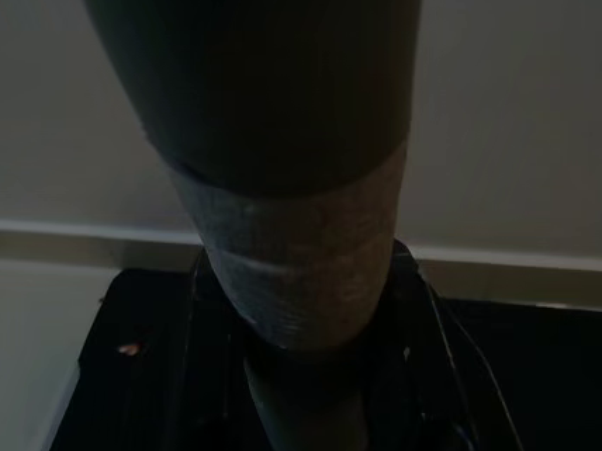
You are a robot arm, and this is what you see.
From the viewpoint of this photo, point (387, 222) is 6.5 centimeters away.
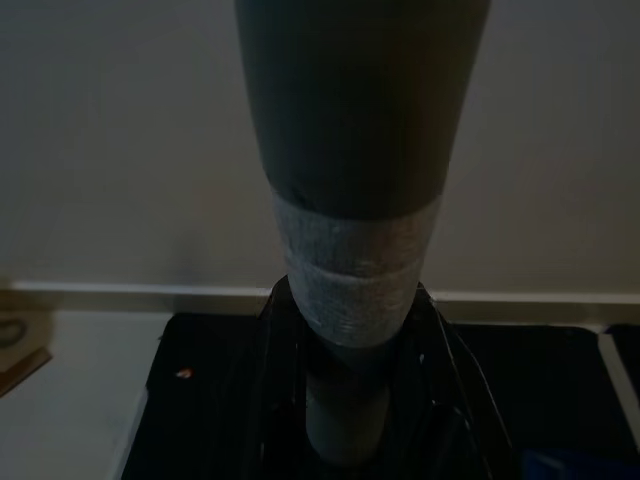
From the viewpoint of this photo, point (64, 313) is 87.7 centimeters away.
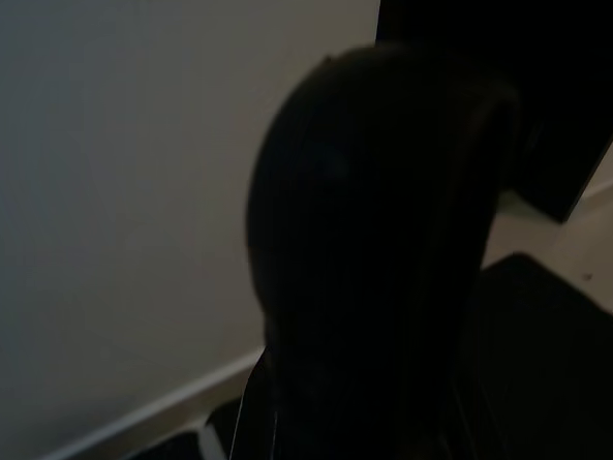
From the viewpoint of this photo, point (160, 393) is 69.6 centimeters away.
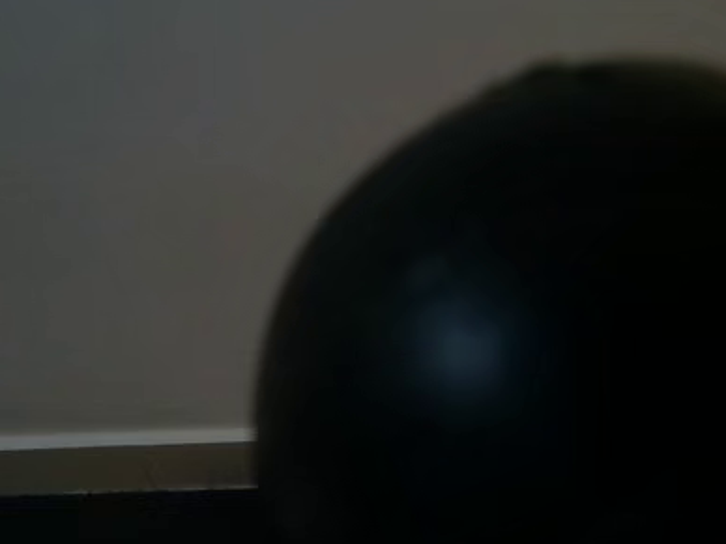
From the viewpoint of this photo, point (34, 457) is 85.4 centimeters away.
